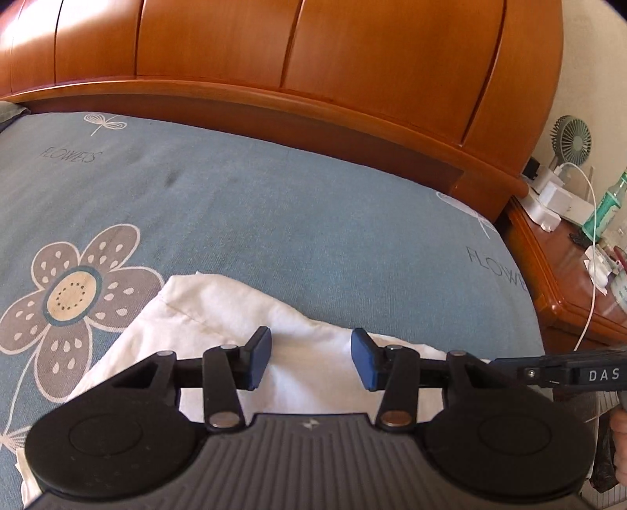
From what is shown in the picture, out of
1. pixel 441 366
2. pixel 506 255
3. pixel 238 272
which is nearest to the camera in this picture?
pixel 441 366

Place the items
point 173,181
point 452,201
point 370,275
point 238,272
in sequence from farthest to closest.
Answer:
point 452,201
point 173,181
point 370,275
point 238,272

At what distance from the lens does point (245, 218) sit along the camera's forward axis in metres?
0.269

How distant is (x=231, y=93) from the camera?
1.093ft

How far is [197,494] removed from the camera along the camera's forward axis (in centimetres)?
3.8

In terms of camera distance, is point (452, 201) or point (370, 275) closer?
point (370, 275)

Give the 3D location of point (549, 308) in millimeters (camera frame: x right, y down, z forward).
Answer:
(279, 52, 253)

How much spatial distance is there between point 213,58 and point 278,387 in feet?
1.354

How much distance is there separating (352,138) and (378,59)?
0.381 feet

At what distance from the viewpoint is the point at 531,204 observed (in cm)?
34.0

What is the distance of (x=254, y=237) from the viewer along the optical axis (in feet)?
0.834

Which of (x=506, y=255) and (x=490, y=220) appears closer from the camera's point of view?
(x=506, y=255)

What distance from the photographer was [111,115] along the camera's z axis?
37.7 centimetres

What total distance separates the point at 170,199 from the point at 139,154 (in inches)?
4.84

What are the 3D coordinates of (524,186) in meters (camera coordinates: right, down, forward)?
(0.295, -0.107, 0.313)

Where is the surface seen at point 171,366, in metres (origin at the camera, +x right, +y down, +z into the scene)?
(-0.044, 0.032, 0.081)

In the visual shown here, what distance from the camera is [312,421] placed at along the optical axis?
0.061 metres

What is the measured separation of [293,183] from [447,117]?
0.725ft

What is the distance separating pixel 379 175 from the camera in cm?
37.6

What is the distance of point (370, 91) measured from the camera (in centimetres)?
32.2

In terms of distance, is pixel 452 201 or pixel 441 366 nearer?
pixel 441 366

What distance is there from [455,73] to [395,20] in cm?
10.1

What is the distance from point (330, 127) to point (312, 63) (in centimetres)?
9.2
